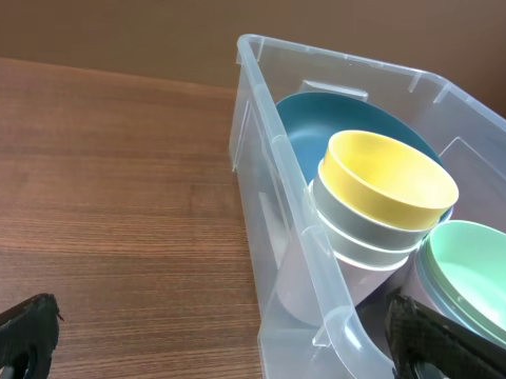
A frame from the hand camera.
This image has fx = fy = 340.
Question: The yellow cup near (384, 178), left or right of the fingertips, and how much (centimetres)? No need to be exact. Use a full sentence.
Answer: Lining my fingers up with the yellow cup near (384, 178) takes a sideways move of 11 cm right.

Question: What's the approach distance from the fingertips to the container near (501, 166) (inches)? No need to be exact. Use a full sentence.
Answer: Only counting the approach direction, the container near (501, 166) is forward of the fingertip plane by 10 in.

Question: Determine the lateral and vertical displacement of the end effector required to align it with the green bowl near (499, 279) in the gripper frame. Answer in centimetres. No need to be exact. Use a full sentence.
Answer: Aligning the claw with the green bowl near (499, 279) in the gripper frame takes 23 cm right and 12 cm down.

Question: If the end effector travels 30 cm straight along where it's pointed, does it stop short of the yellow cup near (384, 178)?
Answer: No.

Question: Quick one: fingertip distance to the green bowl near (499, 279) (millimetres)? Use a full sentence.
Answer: The Euclidean distance from the gripper fingertips to the green bowl near (499, 279) is 308 mm.

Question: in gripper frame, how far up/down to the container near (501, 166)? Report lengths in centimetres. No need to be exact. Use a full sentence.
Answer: For the arm to point straight at the container near (501, 166), its up/down shift in the tool frame is 6 cm down.

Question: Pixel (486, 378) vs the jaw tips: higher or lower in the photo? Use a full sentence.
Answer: Pixel (486, 378) is lower in the photo.

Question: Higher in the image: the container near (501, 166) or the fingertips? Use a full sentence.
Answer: In the image, the container near (501, 166) appears higher than the fingertips.

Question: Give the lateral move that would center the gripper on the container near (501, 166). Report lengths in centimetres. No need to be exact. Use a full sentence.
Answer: I need to move sideways to line up with the container near (501, 166), and the move is 28 cm right.

